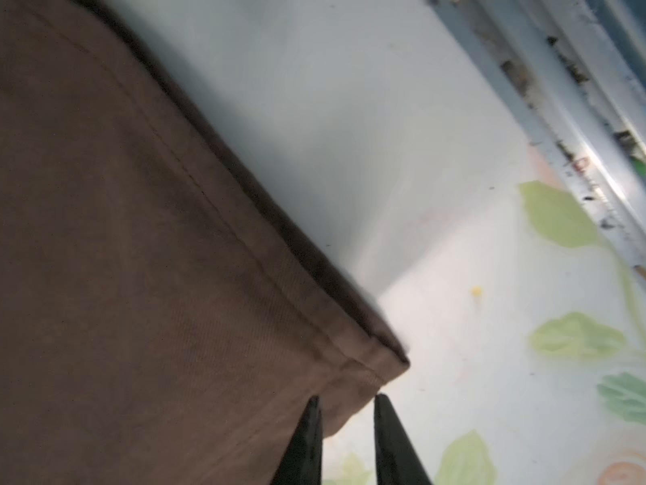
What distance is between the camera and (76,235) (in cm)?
12.2

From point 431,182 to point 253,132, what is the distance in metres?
0.077

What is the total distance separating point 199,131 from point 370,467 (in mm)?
176

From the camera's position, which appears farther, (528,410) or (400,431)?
(528,410)

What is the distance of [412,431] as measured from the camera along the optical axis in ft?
0.444

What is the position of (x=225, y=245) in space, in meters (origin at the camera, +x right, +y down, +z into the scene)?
(-0.041, 0.002, 0.120)

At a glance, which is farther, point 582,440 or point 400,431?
point 582,440

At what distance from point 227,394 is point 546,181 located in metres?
0.167

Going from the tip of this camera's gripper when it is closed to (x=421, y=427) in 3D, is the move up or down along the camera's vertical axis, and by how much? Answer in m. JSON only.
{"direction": "down", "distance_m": 0.036}

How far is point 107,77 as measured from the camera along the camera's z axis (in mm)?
110

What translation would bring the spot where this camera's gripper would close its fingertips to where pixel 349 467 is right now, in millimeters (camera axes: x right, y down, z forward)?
(8, 61, 51)

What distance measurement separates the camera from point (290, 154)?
117 millimetres

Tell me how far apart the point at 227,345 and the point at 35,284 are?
0.085 m

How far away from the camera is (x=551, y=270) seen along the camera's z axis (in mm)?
112

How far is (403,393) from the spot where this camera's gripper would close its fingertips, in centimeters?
5.5

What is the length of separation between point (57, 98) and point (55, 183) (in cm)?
3.0

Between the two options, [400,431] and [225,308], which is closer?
[400,431]

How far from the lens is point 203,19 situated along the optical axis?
111 millimetres

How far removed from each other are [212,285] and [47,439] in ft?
0.393

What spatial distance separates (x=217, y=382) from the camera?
130 mm

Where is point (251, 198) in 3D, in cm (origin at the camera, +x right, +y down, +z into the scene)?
(-3.0, -1.8, 12.1)

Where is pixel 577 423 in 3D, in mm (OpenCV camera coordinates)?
(128, 85, 124)

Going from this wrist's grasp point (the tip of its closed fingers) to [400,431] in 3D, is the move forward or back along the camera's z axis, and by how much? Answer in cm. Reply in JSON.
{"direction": "back", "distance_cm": 2.1}

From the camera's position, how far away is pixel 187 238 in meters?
0.118

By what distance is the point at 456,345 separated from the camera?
0.124 metres
